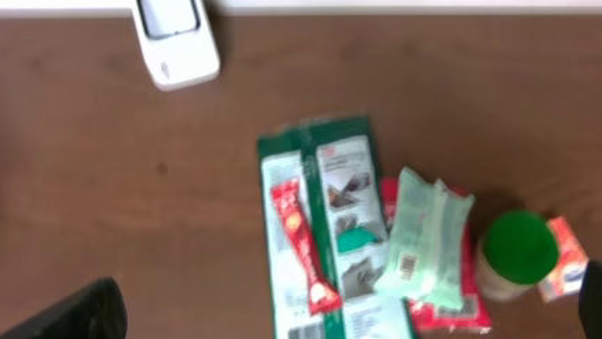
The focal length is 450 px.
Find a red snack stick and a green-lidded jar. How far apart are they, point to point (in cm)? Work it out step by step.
Red snack stick: at (325, 300), depth ≈ 44.0 cm
Green-lidded jar: at (516, 259), depth ≈ 41.3 cm
Gap in the image plane ≈ 18.3 cm
Depth gap = 44.0 - 41.3 = 2.7 cm
Total distance = sqrt(gap in the image plane^2 + depth gap^2) = sqrt(18.3^2 + 2.7^2) = 18.5 cm
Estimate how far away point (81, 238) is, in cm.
50.2
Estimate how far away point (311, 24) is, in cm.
67.8
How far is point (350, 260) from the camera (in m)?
0.459
